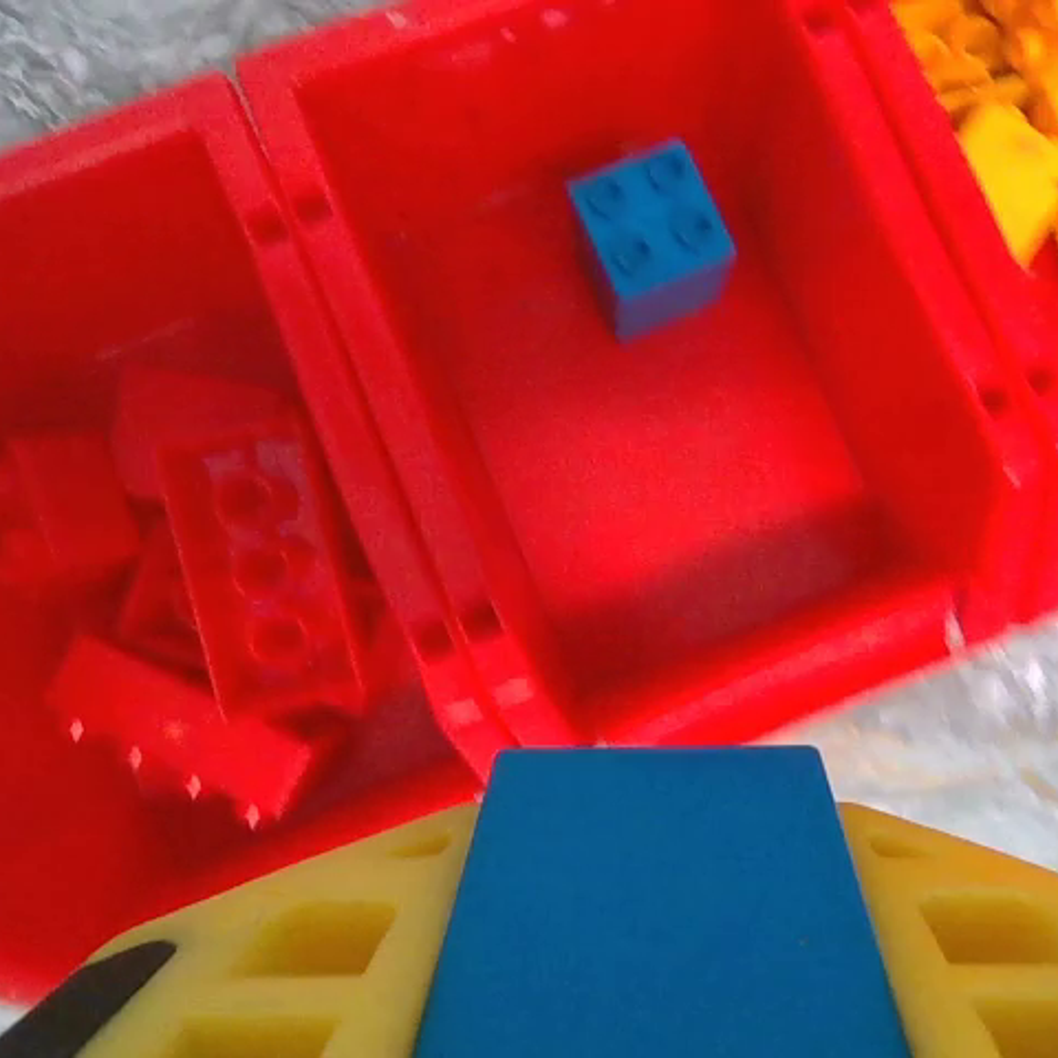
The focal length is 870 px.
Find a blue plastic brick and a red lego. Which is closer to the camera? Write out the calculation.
Blue plastic brick: pixel (660, 902), depth ≈ 6.7 cm
Red lego: pixel (247, 501), depth ≈ 19.6 cm
Compare the depths: 6.7 < 19.6
Closer to the camera: blue plastic brick
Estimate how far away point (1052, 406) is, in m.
0.173
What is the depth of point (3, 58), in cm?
24.9
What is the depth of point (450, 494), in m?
0.167
